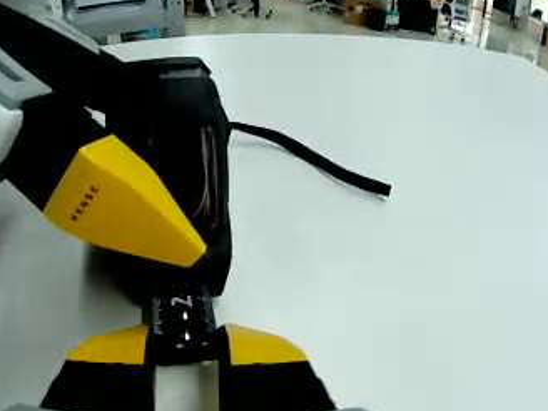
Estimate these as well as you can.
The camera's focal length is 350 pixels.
Please verify whether the lens is less than 20 cm from the blade at pixel x=182, y=318. (yes/no)
Yes.
Estimate the distance between the camera and pixel x=299, y=169. No need to be exact.
23 cm.
Give me the depth of pixel x=122, y=171. No need to be exact.
9 cm.
